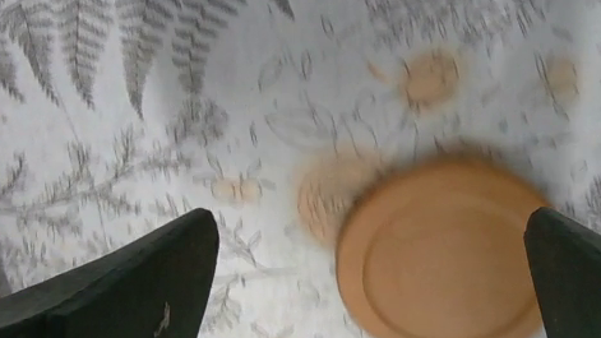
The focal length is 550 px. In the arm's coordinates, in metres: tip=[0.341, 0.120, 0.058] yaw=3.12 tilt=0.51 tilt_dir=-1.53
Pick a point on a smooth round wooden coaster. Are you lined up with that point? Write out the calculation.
Smooth round wooden coaster: at (430, 253)
Going straight down, the gripper lands at: (377, 148)
Error right in the picture ~ 0.020 m
Error up in the picture ~ -0.042 m
Picture right, in the arm's axes = (cos(yaw), sin(yaw)) = (cos(3.12), sin(3.12)) = (-1.000, 0.022)
Picture up, in the arm's axes = (-sin(yaw), cos(yaw)) = (-0.022, -1.000)
Move = error right * picture right + error up * picture up = 0.020 * (-1.000, 0.022) + (-0.042) * (-0.022, -1.000) = (-0.019, 0.042) m
Target = tip + move = (0.341, 0.120) + (-0.019, 0.042) = (0.322, 0.162) m
Distance to move = sqrt((-0.019)**2 + 0.042**2) = 0.046 m
Lined up (within 0.02 m)? 0.046 >= 0.02, so no
